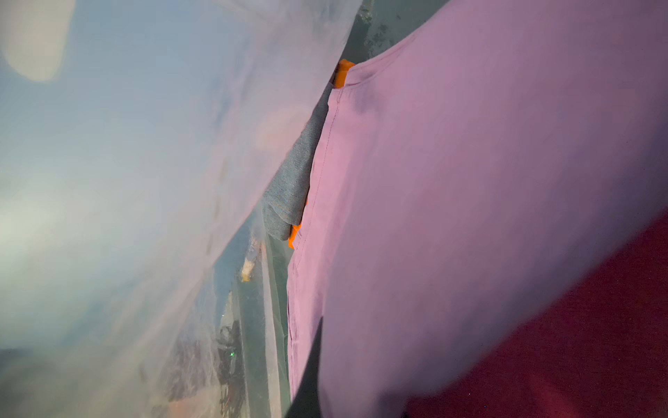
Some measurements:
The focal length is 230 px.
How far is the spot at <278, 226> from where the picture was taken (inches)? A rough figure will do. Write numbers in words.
thirteen inches
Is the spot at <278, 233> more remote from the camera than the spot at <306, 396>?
yes
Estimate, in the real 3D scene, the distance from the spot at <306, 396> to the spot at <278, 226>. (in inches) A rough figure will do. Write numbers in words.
eleven inches
